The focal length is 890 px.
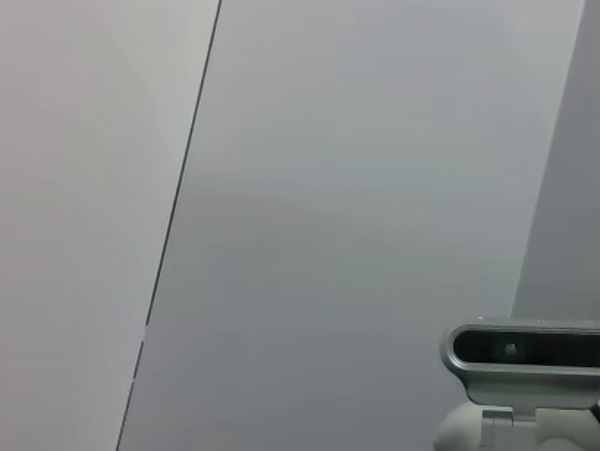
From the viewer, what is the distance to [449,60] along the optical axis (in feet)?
3.069

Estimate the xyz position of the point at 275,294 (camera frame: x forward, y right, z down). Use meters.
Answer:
(0.949, -0.027, 0.074)

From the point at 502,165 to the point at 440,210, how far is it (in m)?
0.077

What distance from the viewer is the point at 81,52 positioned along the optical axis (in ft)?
2.585

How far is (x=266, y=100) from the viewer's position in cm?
97.0

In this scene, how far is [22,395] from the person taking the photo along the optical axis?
79.6 cm

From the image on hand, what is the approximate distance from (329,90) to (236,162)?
4.92 inches

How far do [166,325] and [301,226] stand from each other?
182 millimetres

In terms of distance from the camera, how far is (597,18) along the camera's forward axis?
939 millimetres

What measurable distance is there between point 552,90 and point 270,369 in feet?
1.343

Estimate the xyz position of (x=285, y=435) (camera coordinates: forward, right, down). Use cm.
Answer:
(93.4, -1.6, 22.2)

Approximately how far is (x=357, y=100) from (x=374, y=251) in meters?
0.161

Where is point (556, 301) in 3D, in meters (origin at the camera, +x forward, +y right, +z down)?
(0.916, 0.265, 0.079)

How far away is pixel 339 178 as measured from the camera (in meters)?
0.946

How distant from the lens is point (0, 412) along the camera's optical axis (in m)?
0.775

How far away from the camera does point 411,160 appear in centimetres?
93.3

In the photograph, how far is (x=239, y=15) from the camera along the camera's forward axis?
0.986 m
